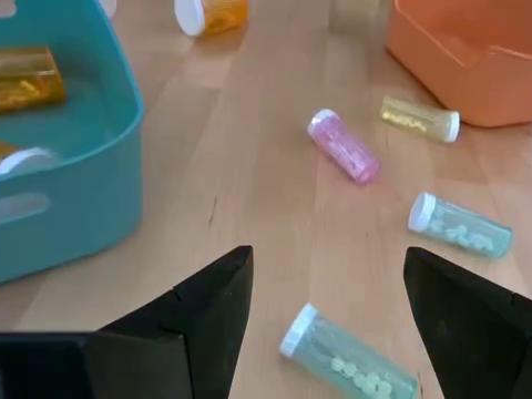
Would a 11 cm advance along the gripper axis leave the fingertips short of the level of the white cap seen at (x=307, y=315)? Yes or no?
no
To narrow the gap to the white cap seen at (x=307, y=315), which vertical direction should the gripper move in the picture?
down
